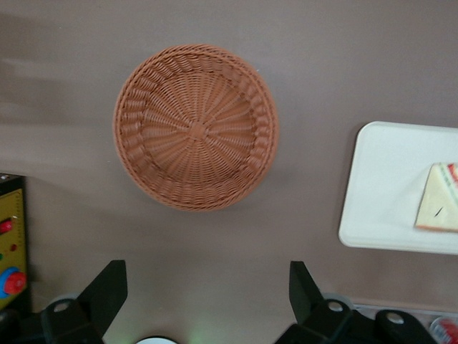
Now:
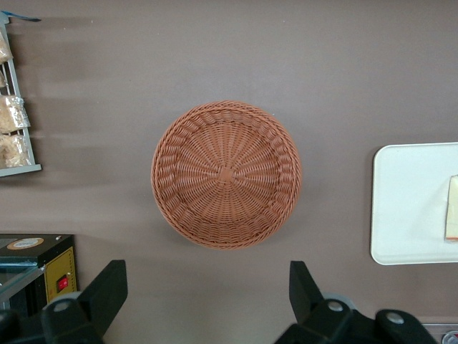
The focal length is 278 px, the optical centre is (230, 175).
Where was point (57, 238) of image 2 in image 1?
[3, 177]
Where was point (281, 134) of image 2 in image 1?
[262, 92]
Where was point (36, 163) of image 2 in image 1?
out of view
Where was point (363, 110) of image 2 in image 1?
[354, 79]
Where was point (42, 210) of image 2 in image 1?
out of view
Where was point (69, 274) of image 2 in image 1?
[14, 217]
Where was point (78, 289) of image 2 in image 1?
[26, 235]
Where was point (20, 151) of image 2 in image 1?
out of view
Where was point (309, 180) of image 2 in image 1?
[286, 149]
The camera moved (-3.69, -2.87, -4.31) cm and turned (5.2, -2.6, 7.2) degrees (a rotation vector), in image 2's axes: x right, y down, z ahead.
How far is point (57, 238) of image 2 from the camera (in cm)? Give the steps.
Same point in image 1: (3, 177)
Lens distortion: small
Corrected for the turn = (3, 177) rotated by (-5.2, 2.6, -7.2) degrees = (25, 229)
Disparity in x = 25 − 57 = -32 px
Pixels from centre = 25 − 230 = -205 px
Depth = (focal length × move right − pixels from centre × move ahead) / disparity = (278 × (-3.69) − (-205) × (-4.31)) / (-32) = (-1025.82 − 883.55) / (-32) = -1909.37 / (-32) = 59.7 cm
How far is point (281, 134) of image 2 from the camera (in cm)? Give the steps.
Same point in image 1: (262, 92)
Lens distortion: small
Corrected for the turn = (262, 92) rotated by (-5.2, 2.6, -7.2) degrees = (265, 114)
Disparity in y = 114 − 134 = -20 px
Pixels from centre = 114 − 175 = -61 px
Depth = (focal length × move down − pixels from centre × move ahead) / disparity = (278 × (-2.87) − (-61) × (-4.31)) / (-20) = (-797.86 − 262.91) / (-20) = -1060.77 / (-20) = 53.0 cm
